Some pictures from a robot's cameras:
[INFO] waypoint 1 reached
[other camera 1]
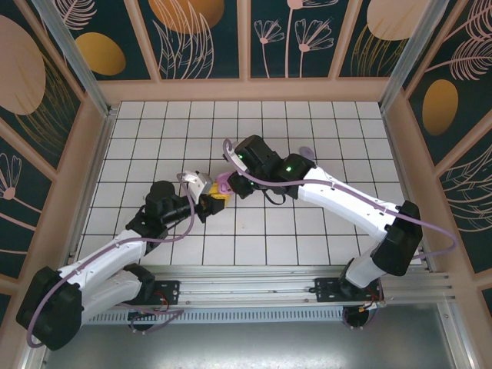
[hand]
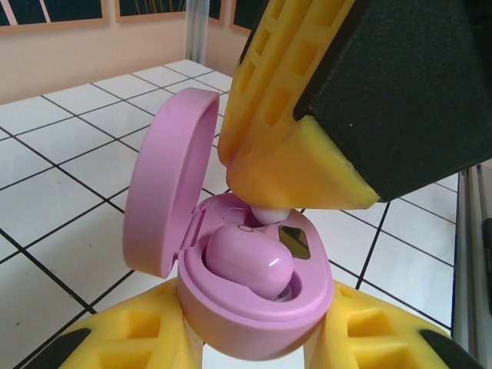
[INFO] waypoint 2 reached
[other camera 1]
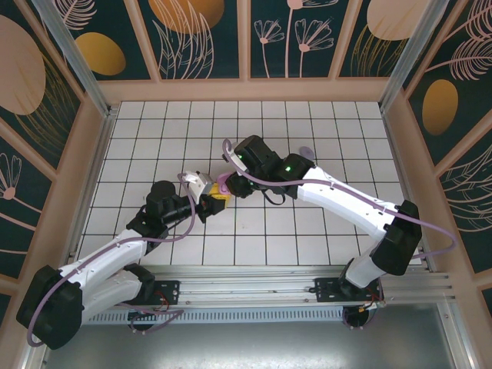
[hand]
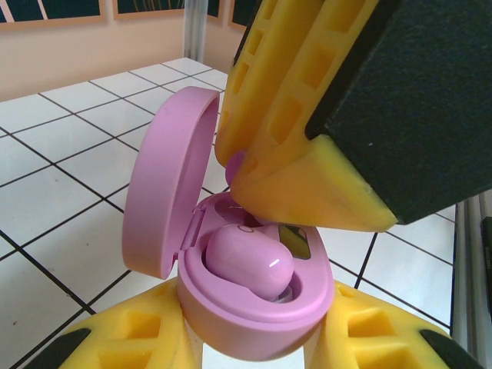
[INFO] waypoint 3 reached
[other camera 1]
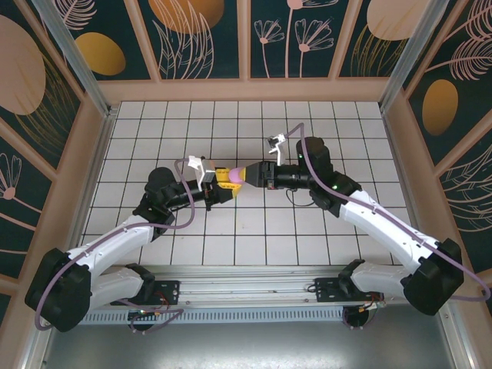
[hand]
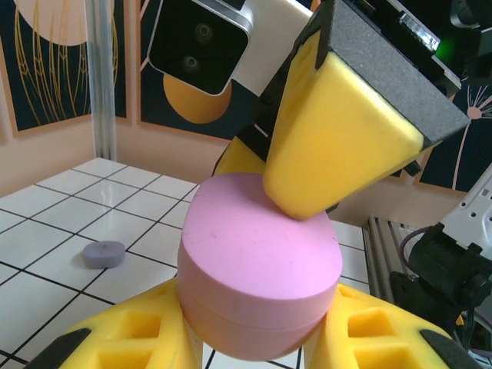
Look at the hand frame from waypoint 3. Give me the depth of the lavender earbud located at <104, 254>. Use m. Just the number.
0.449
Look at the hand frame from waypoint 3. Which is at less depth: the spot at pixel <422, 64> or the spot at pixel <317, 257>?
spot at pixel <317, 257>
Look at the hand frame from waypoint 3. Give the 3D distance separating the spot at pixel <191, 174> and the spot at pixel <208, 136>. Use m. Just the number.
0.117
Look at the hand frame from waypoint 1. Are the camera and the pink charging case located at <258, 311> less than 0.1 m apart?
yep
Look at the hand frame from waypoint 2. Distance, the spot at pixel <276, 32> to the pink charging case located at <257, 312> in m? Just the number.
0.070
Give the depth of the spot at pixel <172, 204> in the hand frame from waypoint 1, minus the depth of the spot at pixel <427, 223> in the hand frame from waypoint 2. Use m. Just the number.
-0.378
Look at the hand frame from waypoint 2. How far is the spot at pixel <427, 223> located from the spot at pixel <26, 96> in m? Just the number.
0.680
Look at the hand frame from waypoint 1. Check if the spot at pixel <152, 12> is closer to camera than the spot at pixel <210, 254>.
nope
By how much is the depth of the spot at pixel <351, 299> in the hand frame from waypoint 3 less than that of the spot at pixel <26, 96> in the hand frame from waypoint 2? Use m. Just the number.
0.442
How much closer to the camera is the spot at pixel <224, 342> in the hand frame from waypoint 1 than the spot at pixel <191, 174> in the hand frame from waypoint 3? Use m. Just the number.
0.757
